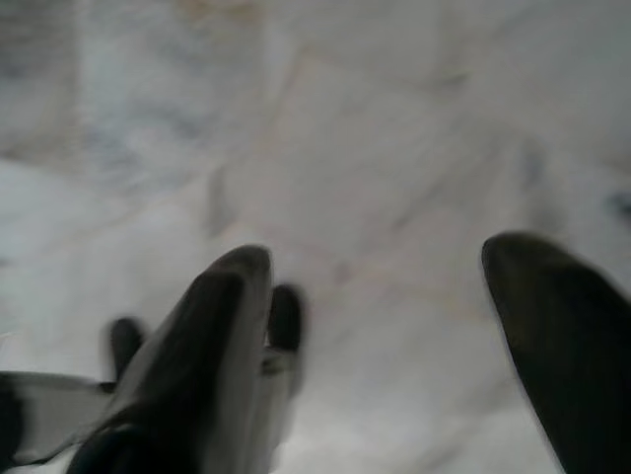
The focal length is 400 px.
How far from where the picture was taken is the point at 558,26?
87.8 cm

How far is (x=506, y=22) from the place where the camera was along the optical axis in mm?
864

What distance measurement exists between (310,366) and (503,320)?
2.114 ft

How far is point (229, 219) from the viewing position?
67.3 centimetres

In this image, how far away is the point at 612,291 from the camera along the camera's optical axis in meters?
0.07

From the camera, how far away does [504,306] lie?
0.09 metres

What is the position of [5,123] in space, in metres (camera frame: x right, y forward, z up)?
(-0.605, 0.774, 0.211)

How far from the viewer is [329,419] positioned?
709 millimetres

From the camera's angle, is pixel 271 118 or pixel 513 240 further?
pixel 271 118

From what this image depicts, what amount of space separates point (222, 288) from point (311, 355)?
65.5 centimetres

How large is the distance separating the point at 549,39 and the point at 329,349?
2.676 feet

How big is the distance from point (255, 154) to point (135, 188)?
0.21m

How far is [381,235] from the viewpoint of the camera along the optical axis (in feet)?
2.24

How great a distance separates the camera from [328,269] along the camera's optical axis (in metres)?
0.68

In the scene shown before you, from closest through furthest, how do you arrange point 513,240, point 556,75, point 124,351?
1. point 513,240
2. point 124,351
3. point 556,75

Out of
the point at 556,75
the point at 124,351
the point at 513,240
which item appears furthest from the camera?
the point at 556,75

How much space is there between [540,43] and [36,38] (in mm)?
1064

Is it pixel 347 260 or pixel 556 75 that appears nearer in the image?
pixel 347 260

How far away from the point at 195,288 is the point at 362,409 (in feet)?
2.33

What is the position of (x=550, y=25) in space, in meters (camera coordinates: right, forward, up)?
(0.513, 0.876, 0.455)

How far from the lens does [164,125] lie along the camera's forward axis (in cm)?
67.4

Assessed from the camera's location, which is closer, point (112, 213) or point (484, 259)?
point (484, 259)

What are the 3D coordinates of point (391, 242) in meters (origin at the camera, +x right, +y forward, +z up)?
(0.128, 0.685, -0.017)
